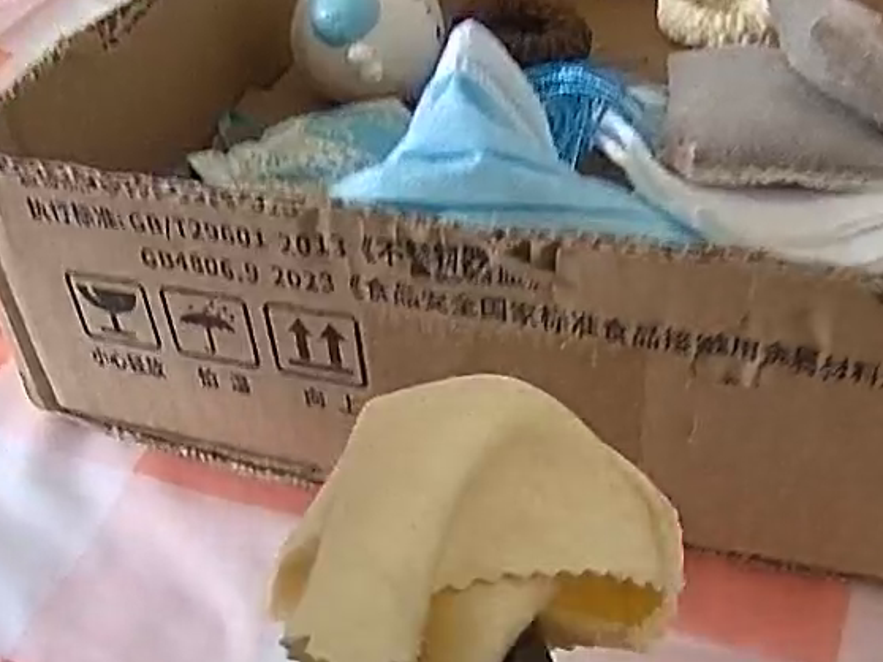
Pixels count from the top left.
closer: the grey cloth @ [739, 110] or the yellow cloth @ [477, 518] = yellow cloth
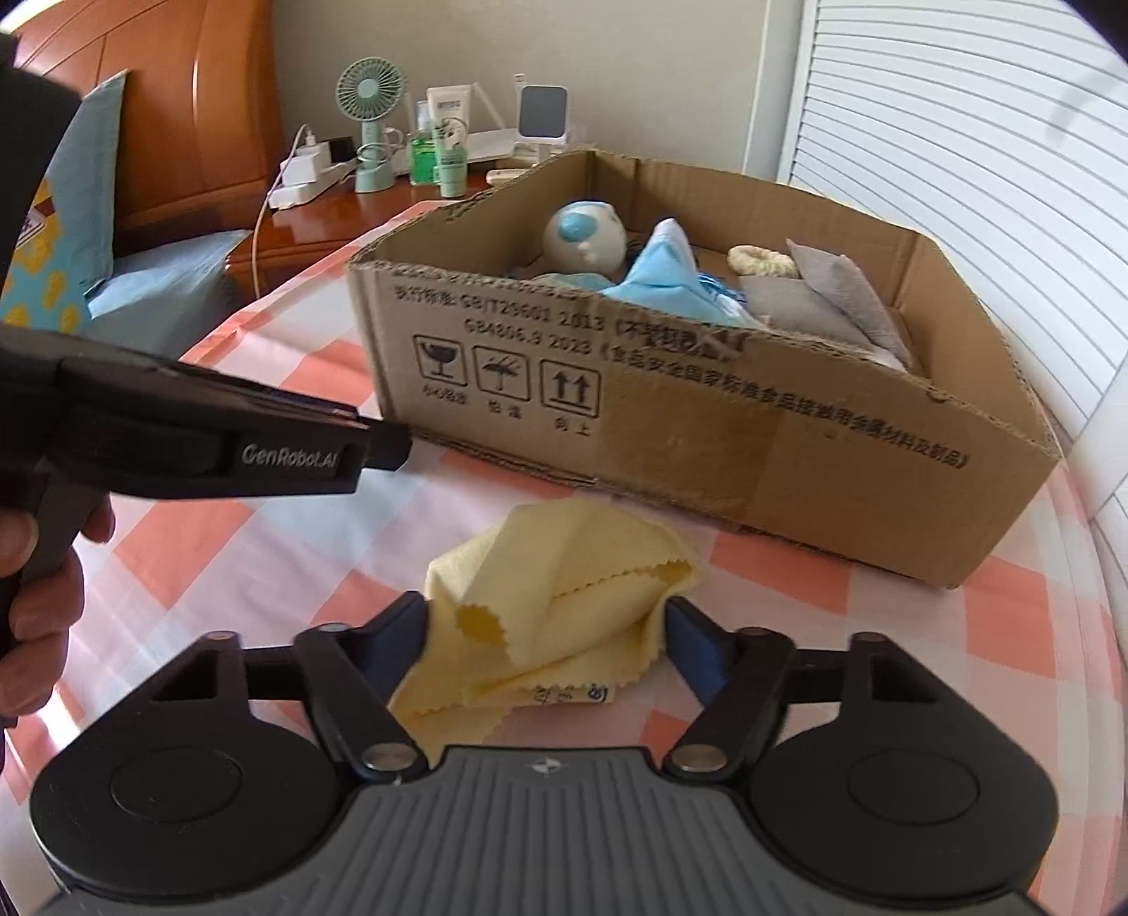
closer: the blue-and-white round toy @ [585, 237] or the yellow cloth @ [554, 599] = yellow cloth
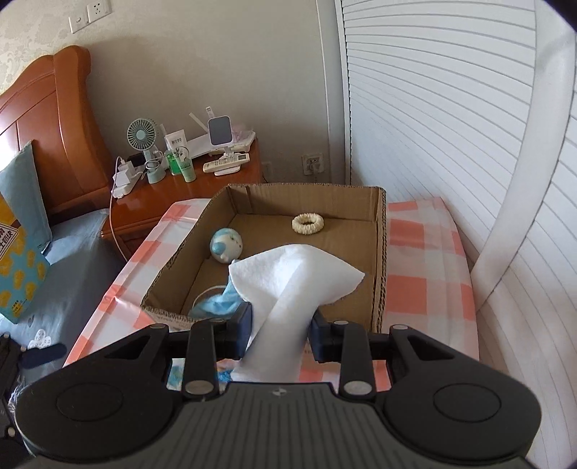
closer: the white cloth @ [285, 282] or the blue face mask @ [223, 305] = white cloth
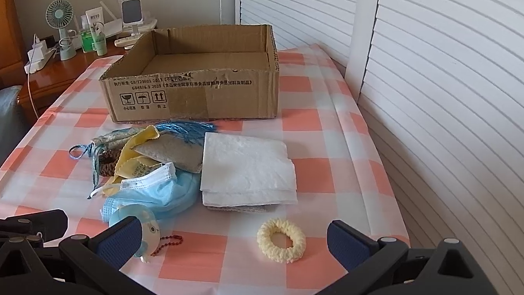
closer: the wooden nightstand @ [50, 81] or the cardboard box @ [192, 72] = cardboard box
